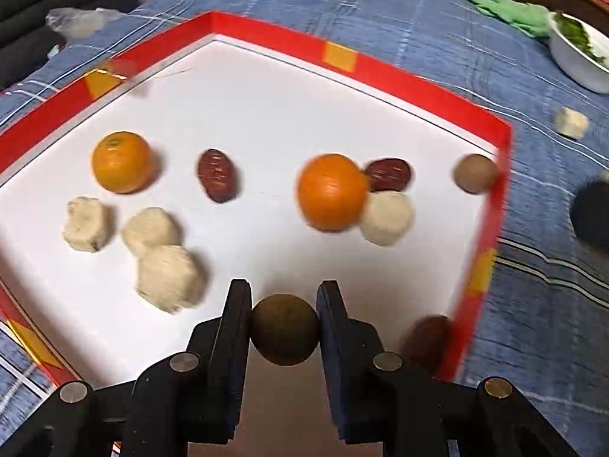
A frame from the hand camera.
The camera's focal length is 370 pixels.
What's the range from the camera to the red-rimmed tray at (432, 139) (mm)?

I'd estimate 230 millimeters.

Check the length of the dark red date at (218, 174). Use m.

About 0.029 meters.

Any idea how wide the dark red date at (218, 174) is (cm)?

The dark red date at (218, 174): about 2.0 centimeters.

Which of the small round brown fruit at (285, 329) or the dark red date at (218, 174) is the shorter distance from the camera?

The small round brown fruit is the nearer one.

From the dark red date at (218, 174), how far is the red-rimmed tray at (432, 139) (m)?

I get 0.147 meters.

